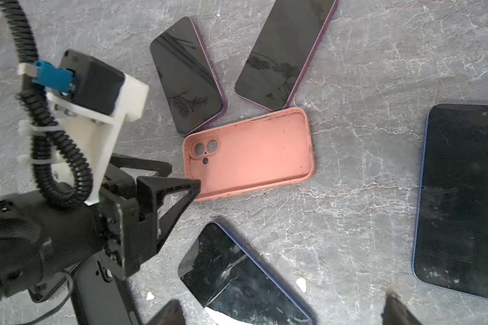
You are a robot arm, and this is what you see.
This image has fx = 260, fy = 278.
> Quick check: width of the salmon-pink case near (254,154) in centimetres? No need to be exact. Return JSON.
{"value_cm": 8}
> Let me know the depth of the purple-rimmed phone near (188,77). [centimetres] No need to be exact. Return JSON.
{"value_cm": 33}
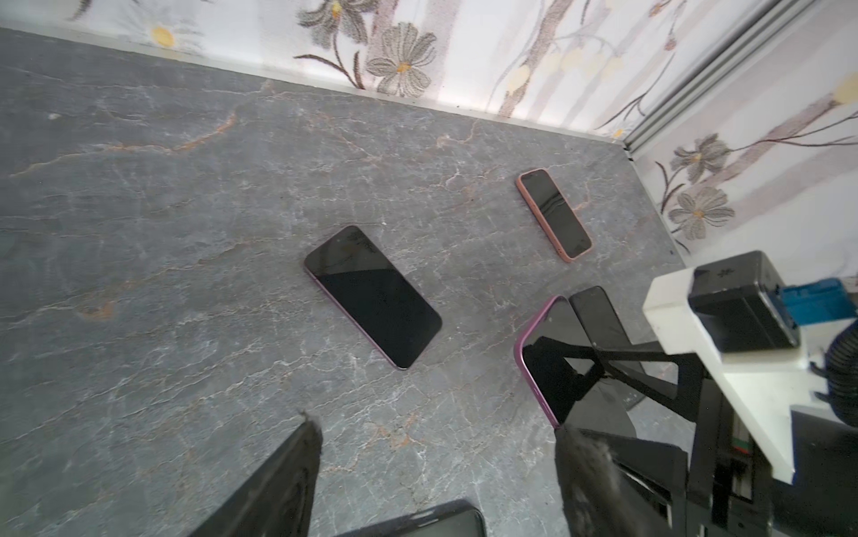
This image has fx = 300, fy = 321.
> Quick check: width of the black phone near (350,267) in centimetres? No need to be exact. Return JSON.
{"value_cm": 7}
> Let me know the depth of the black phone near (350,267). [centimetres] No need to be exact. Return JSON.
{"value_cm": 31}
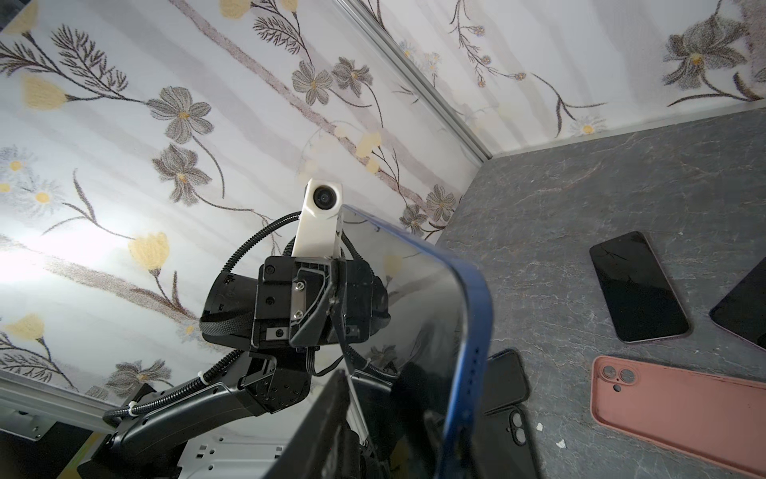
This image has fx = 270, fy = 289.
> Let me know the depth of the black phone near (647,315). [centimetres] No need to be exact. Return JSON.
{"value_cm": 33}
